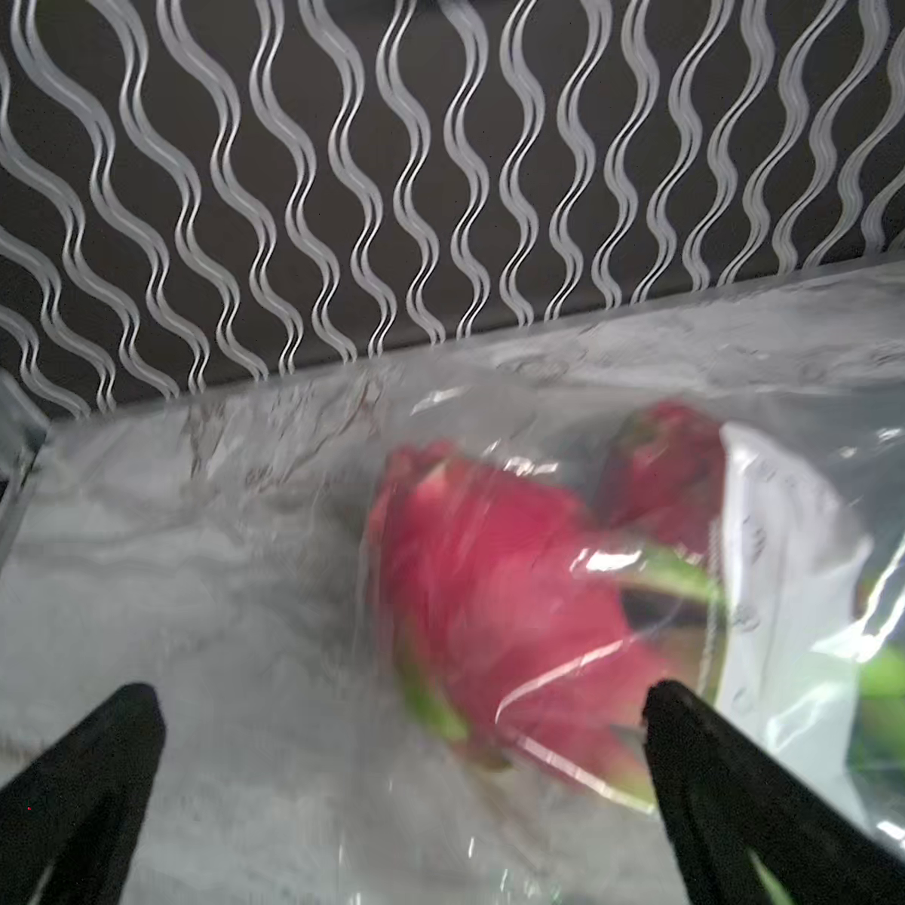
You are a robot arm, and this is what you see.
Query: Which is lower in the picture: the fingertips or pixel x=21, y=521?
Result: The fingertips.
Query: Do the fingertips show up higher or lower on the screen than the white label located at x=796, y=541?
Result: Lower.
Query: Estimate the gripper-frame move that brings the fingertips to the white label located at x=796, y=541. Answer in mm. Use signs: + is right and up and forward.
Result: +143, -30, +85
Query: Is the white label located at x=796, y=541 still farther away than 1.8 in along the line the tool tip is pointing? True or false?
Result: True.
